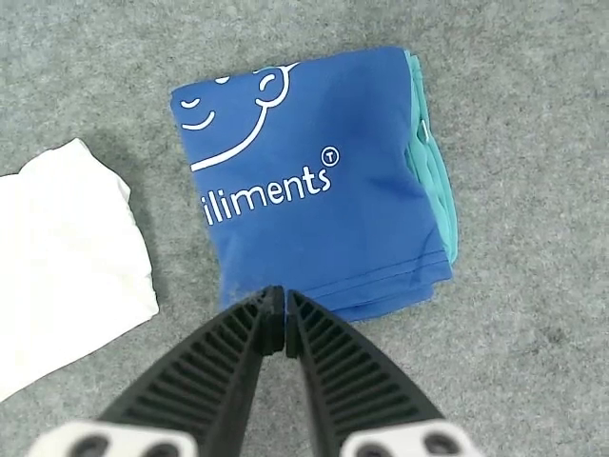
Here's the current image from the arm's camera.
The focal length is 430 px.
Work out whether the spot at <556, 260> or the spot at <277, 109> is the more distant one.
spot at <556, 260>
How far away does the spot at <516, 61> sit from the point where this was shot? Measure in mm. Leave out the unit.
333
distance the spot at <516, 61> and the spot at <295, 160>
Measure in mm. Leave out the unit.
198
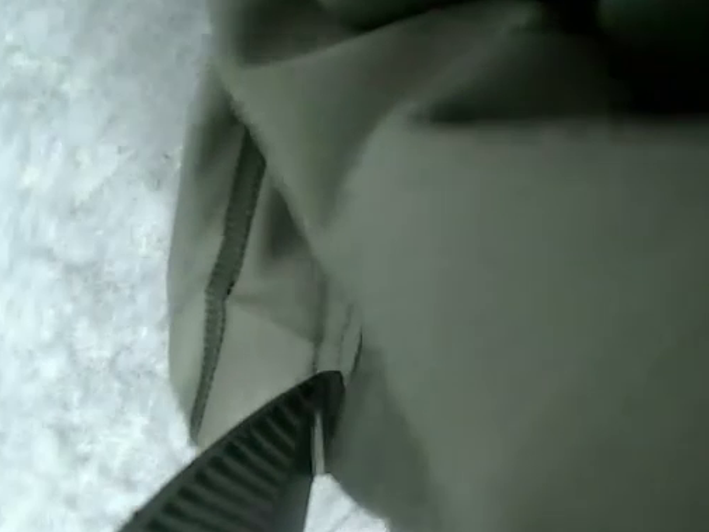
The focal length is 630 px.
Work out whether the spot at <136, 83> or the spot at <21, 508> is the more distant one.
spot at <21, 508>
How far away does the spot at <129, 281> sit from the point where this was shot? Measure in mm. Leave out the unit.
170
distance the spot at <160, 193> and the spot at <115, 76>
Measure in mm. Leave out the unit.
29
